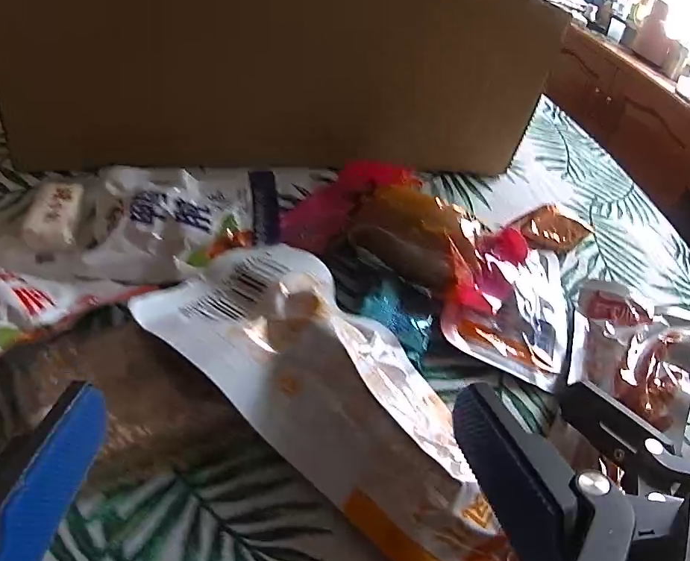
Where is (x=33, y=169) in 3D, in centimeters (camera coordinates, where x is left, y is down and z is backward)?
(16.2, -5.8, -19.6)

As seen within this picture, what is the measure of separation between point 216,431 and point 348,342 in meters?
0.05

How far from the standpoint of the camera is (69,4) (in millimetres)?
138

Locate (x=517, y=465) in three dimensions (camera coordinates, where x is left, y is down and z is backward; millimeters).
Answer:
(-35, 37, -82)

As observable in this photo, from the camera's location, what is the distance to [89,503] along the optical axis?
0.11 meters

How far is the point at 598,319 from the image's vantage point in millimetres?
207

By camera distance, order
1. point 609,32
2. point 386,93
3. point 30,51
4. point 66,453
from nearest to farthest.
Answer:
point 66,453, point 30,51, point 386,93, point 609,32

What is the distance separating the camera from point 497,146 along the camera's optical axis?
0.27 meters

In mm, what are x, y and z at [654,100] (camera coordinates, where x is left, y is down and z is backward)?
(-893, -480, -1001)

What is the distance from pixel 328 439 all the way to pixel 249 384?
27 mm

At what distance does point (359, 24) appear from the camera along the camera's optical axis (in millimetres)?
184

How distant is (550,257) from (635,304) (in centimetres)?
5.4

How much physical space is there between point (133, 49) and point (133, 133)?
46 millimetres

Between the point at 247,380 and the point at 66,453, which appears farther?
the point at 247,380

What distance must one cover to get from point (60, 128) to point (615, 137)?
1.43 metres

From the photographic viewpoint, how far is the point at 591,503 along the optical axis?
0.07 metres

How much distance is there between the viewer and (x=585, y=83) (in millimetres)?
1233

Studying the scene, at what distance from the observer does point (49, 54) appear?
153 millimetres

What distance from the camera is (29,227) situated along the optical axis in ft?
0.51

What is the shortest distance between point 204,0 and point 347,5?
0.206 feet

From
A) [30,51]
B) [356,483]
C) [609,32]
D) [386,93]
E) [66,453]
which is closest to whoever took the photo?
[66,453]

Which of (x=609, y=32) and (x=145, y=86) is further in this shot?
(x=609, y=32)
